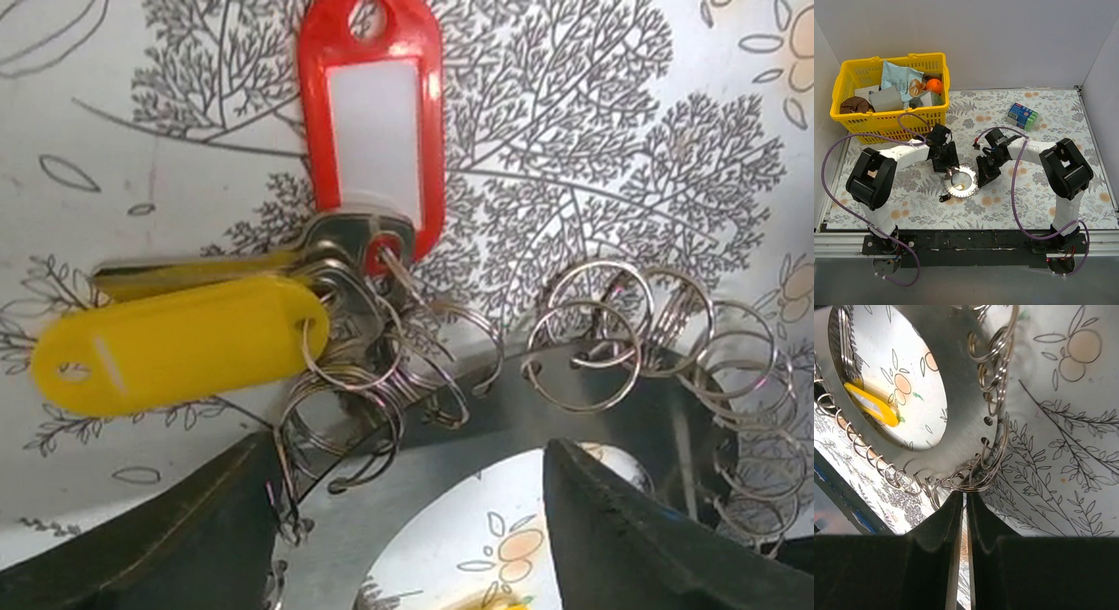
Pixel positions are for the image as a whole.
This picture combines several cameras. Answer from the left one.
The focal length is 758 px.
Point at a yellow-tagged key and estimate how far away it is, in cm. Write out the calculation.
Location: (180, 347)
Opposite edges: (32, 379), (328, 315)
Size in the image = sqrt((328 - 32)^2 + (379 - 315)^2) = 303 px
Physical size: about 4.9 cm
Distance = focal length * physical size / size in the image = 758 * 4.9 / 303 = 12.3 cm
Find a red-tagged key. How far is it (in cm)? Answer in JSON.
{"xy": [374, 114], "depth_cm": 12.1}
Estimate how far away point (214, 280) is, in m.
0.126
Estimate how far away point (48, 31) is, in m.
0.100
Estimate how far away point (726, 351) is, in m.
0.183
